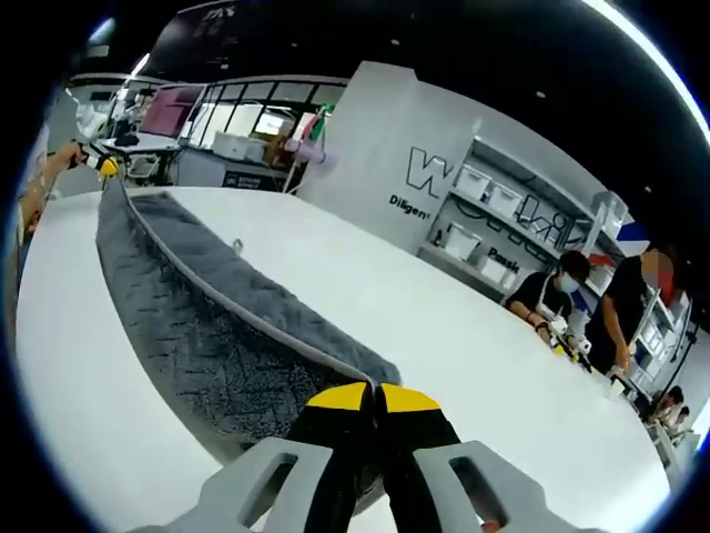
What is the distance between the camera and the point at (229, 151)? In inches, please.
about 69.0 inches
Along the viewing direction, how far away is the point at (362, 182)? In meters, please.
about 2.623 meters
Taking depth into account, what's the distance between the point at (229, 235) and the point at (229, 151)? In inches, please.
about 80.8 inches
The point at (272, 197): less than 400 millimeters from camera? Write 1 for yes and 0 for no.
0
